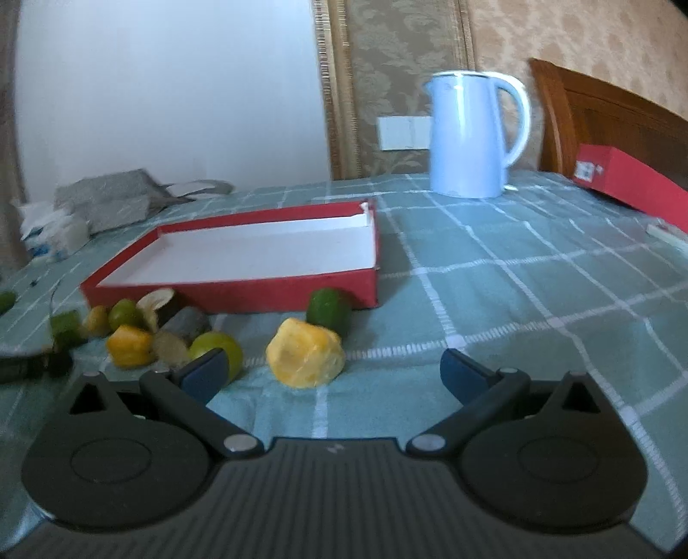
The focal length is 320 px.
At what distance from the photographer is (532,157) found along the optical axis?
829 mm

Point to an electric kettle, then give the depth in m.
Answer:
[469, 137], 0.490 m

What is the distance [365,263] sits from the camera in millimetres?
321

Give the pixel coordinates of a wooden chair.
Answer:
(602,115)

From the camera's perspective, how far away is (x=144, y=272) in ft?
1.195

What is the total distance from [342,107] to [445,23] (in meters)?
0.395

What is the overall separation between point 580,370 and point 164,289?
324 mm

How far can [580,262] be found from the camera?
0.282m

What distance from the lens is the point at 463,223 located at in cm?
40.9

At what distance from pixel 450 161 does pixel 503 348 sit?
0.427 m

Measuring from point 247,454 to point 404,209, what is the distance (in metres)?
0.468

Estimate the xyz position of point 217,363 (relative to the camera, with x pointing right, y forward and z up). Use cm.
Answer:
(-4.4, 11.3, -3.4)

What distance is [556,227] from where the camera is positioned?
369 millimetres

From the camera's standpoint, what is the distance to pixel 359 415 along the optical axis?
0.164 m

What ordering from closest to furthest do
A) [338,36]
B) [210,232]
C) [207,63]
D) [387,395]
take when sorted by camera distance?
[387,395] < [210,232] < [338,36] < [207,63]

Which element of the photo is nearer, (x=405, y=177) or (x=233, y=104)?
(x=405, y=177)

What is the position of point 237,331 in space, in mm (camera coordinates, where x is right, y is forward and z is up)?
(-76, 244, -47)

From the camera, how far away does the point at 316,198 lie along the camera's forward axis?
0.593 meters

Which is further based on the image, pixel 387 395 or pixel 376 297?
pixel 376 297
